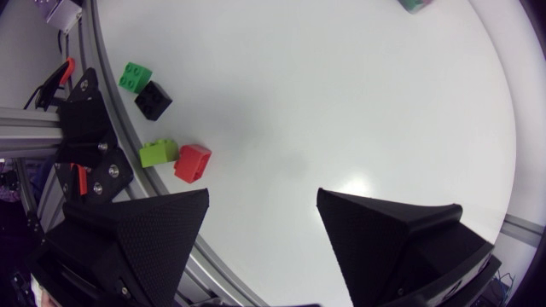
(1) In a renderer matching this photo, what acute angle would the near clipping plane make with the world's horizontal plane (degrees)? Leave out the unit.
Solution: 4
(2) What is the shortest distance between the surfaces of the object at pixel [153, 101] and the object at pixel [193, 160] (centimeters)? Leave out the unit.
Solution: 5.4
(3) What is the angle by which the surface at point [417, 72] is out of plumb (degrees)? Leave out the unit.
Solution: 90
